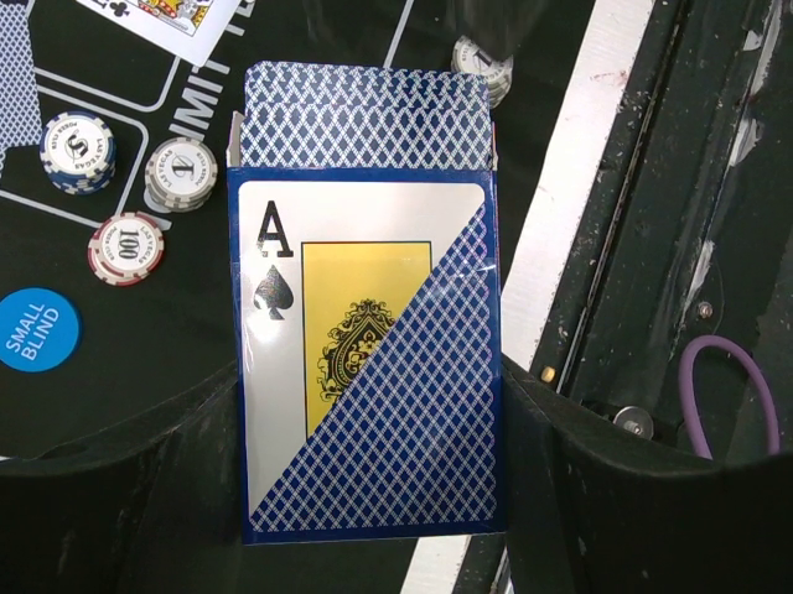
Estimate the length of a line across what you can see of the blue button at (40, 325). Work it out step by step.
True span: about 5.0 cm
Opposite edges: (40, 288), (40, 371)
Span in pixels = 371 - 288 = 83 px
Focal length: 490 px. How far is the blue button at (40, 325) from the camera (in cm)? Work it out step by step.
Distance from the camera = focal length * true span / span in pixels = 490 * 5.0 / 83 = 29.5 cm
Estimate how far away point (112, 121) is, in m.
0.300
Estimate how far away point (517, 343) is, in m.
0.327
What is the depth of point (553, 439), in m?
0.082
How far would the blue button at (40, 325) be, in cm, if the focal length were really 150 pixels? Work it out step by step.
Distance from the camera = focal length * true span / span in pixels = 150 * 5.0 / 83 = 9.0 cm
